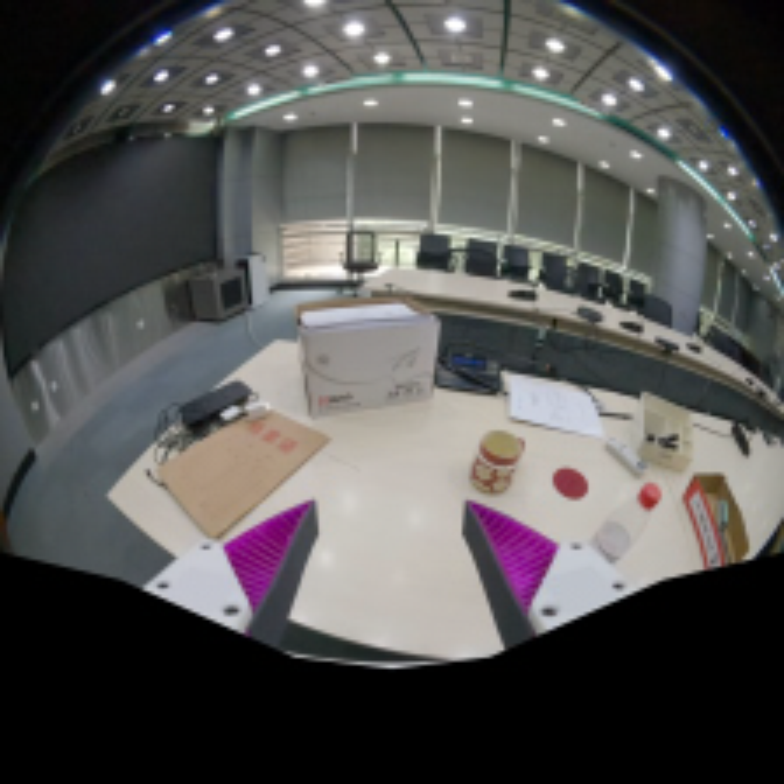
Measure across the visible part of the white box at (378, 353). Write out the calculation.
Physical size ≈ 31.4 cm
Edges: (301, 364), (436, 345)
Size in the image = √((436 - 301)² + (364 - 345)²) = 136 px
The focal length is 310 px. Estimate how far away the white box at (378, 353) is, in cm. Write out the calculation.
Depth = focal length × physical size / size in the image = 310 × 31.4 / 136 = 71.6 cm
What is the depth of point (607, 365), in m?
2.898
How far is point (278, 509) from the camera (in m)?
0.485
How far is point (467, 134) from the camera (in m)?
3.636
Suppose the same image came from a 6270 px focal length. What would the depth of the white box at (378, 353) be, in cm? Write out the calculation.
Depth = focal length × physical size / size in the image = 6270 × 31.4 / 136 = 1447.6 cm
